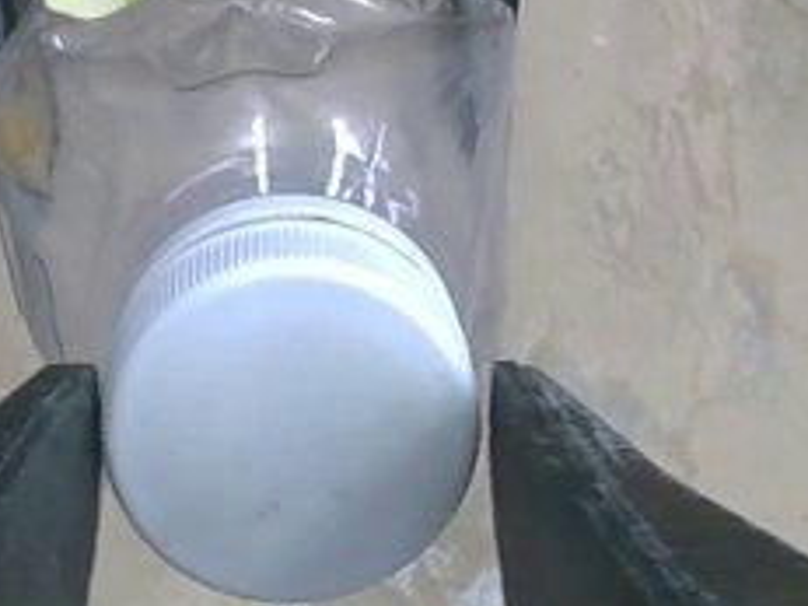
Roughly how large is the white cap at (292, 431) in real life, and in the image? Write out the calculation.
Physical size ≈ 4.2 cm
Edge pixels: (292, 197), (292, 600)
Size in pixels = 600 - 197 = 403 px
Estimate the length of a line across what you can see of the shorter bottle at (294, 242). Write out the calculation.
Physical size ≈ 7.0 cm
Edge pixels: (1, 226), (500, 254)
Size in pixels = sqrt((500 - 1)^2 + (254 - 226)^2) = 500 px
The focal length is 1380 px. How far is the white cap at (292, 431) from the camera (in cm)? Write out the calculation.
Depth = focal length * physical size / size in pixels = 1380 * 4.2 / 403 = 14.4 cm
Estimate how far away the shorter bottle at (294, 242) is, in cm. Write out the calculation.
Depth = focal length * physical size / size in pixels = 1380 * 7.0 / 500 = 19.3 cm
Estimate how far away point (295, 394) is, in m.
0.136
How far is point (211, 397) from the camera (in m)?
0.136
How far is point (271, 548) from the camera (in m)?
0.140
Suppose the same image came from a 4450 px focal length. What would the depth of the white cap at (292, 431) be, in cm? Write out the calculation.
Depth = focal length * physical size / size in pixels = 4450 * 4.2 / 403 = 46.4 cm
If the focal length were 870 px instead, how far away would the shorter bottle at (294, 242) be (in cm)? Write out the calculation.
Depth = focal length * physical size / size in pixels = 870 * 7.0 / 500 = 12.2 cm
